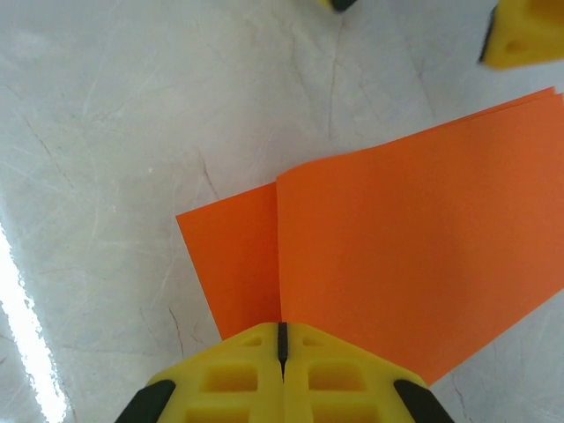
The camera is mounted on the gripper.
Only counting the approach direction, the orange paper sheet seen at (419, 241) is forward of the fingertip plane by 59 mm.
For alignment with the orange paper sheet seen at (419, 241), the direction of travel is right.
